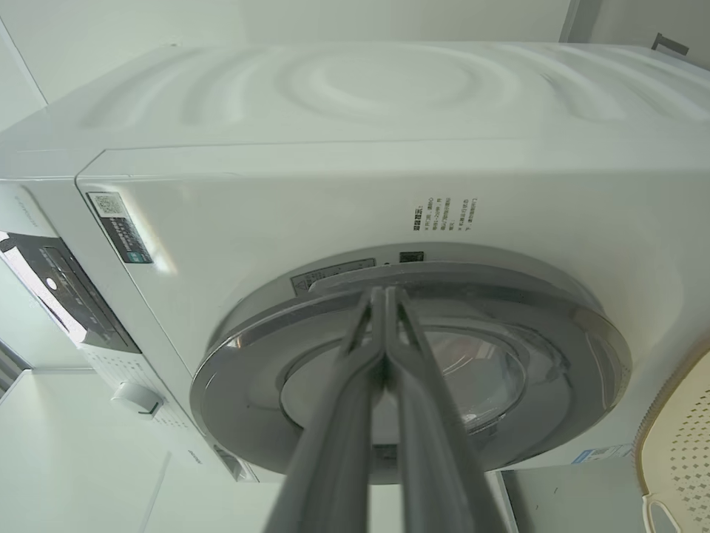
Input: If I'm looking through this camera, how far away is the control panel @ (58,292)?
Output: 322 mm
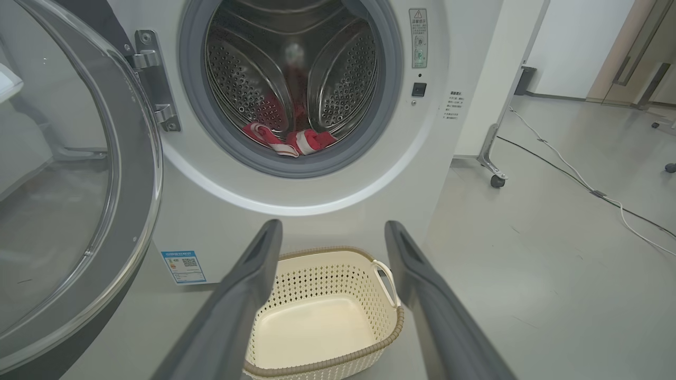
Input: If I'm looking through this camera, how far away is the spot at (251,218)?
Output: 475 mm
